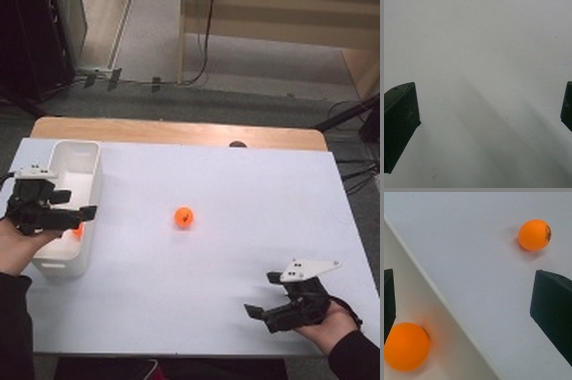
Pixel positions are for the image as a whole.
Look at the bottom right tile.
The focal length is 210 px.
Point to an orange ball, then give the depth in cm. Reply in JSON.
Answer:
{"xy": [405, 346], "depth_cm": 16.7}

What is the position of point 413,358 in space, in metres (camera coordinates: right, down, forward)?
(-0.053, 0.060, 0.170)

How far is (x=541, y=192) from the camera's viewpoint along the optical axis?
14.77 inches

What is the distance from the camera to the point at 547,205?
14.30 inches

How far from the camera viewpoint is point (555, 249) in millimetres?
321

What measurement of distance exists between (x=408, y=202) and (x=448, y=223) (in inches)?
2.55

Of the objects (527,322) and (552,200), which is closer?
(527,322)

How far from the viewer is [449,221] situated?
28.8cm

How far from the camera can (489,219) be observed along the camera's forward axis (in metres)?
0.31

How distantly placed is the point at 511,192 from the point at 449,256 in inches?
6.79

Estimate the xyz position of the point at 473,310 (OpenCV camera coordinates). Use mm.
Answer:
(-6, 26, 239)

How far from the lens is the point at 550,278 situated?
97 mm

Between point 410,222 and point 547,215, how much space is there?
214mm

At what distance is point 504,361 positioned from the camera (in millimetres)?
223

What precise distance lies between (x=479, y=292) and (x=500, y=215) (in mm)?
135

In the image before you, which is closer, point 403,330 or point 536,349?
point 403,330

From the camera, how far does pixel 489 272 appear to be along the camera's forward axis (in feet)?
0.88

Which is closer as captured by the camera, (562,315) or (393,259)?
(562,315)
